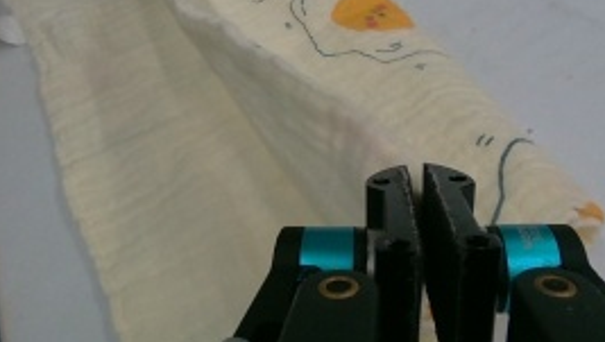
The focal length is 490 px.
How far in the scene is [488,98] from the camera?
18.6 cm

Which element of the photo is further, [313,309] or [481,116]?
[481,116]

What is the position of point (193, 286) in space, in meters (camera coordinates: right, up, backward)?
(-0.036, -0.039, -0.170)

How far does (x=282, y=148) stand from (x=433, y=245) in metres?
0.108

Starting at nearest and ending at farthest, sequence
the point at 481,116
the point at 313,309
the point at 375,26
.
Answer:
the point at 313,309, the point at 481,116, the point at 375,26

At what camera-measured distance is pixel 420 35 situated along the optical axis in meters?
0.213

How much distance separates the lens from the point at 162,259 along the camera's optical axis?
17.9 cm

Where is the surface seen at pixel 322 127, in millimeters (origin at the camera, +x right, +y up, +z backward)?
(8, 15, -173)

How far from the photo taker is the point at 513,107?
7.50 inches

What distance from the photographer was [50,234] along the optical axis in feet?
0.646

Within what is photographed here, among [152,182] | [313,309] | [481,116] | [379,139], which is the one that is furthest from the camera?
[152,182]

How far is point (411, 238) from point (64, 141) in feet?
0.623

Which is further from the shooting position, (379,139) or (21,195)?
(21,195)

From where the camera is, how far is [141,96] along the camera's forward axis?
235 millimetres

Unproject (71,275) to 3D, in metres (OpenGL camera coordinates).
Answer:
(-0.081, -0.037, -0.183)

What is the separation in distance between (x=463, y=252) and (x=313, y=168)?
10.8 cm

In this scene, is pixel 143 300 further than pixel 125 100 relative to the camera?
No

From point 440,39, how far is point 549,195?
9.8 cm

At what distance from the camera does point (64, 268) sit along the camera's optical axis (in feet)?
0.610

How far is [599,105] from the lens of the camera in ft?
0.602

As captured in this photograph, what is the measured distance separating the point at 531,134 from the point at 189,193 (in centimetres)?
13.3

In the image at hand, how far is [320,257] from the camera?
0.083 meters

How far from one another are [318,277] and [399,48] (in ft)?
0.524
